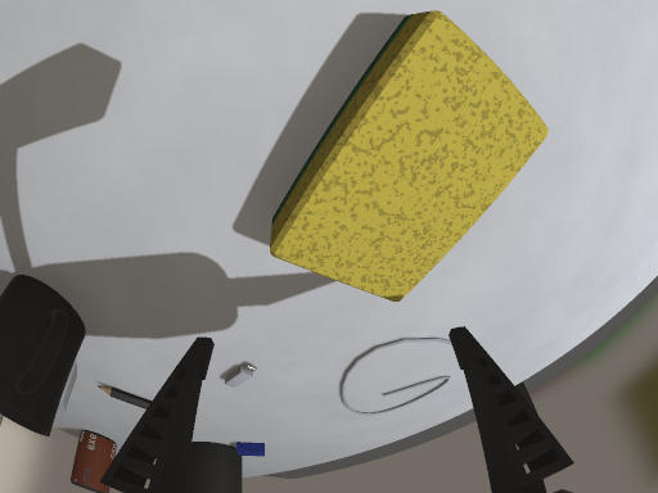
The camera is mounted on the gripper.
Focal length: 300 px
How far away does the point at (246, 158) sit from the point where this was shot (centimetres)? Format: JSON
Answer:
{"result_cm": 11.5}
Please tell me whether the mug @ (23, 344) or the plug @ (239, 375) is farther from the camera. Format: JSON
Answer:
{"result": "plug"}
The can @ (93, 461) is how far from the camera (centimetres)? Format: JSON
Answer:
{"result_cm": 30.5}
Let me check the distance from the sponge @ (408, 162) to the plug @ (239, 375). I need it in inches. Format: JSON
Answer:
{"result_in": 7.3}
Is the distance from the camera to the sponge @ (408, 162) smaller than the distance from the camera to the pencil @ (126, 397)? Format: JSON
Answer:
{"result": true}
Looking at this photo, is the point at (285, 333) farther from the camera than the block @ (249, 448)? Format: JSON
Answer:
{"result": false}
